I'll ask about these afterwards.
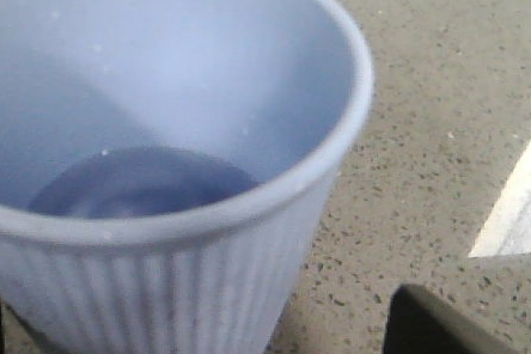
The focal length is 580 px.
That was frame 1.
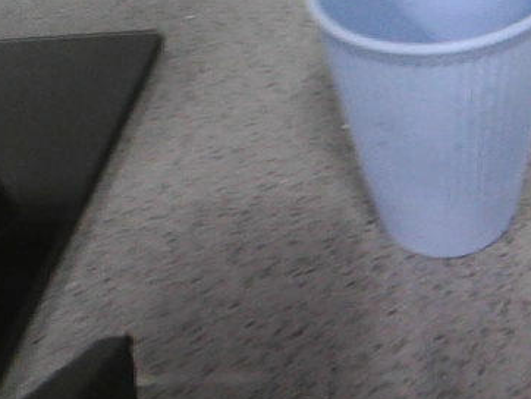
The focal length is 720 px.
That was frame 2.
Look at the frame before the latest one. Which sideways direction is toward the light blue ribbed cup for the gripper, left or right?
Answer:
Left.
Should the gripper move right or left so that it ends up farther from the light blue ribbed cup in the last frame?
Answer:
Left.
